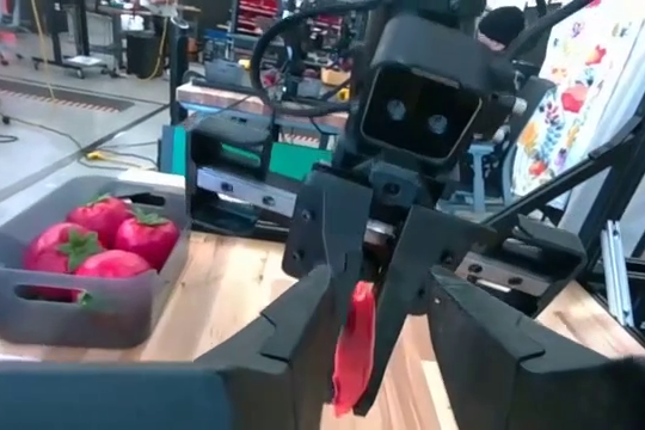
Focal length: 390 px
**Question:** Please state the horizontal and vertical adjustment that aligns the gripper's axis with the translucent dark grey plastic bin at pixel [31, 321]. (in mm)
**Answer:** 273 millimetres left, 133 millimetres down

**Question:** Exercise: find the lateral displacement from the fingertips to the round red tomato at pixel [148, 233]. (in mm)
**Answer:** 222 millimetres left

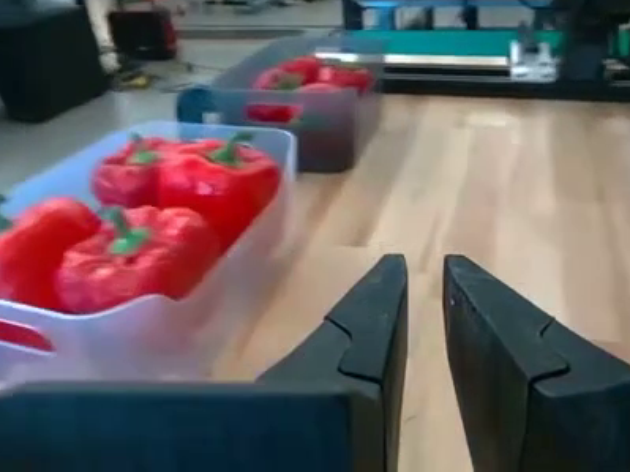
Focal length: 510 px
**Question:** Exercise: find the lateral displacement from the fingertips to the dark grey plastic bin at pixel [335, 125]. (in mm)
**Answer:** 53 millimetres left

